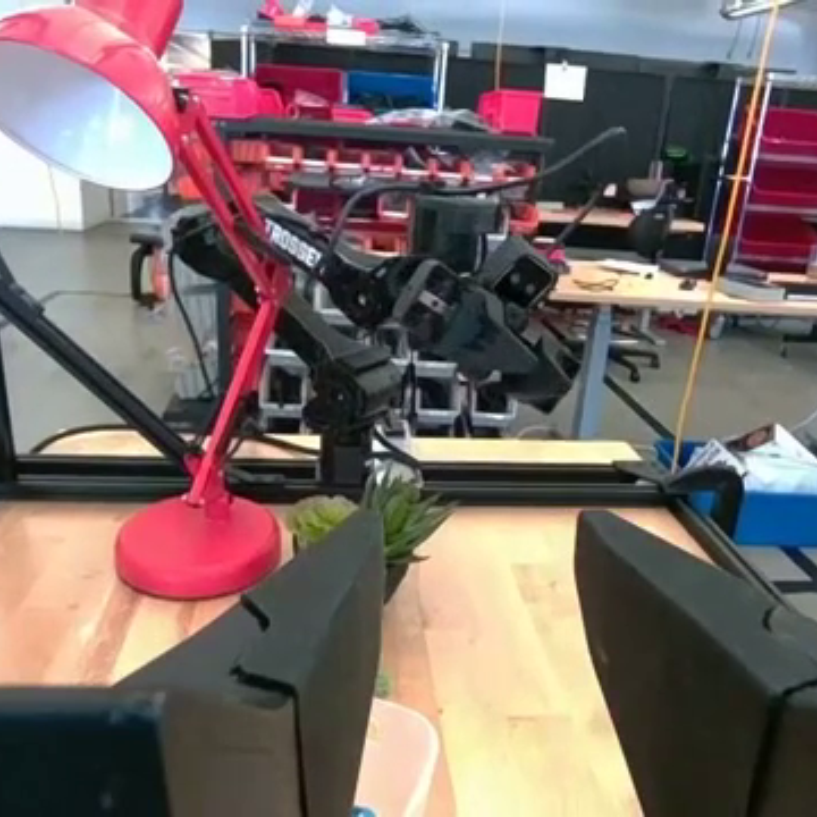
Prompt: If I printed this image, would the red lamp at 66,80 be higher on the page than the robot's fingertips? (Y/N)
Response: Y

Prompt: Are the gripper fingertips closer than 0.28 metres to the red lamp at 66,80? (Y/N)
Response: N

